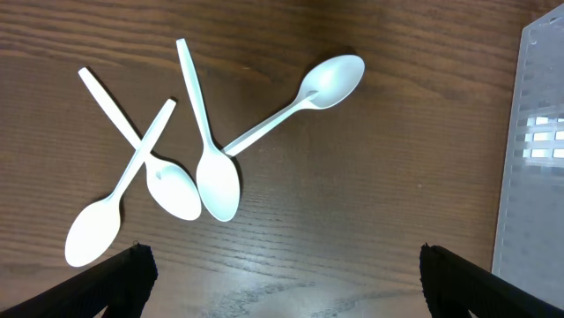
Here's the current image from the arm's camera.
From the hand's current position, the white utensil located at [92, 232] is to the left.
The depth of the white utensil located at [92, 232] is twenty-five centimetres.
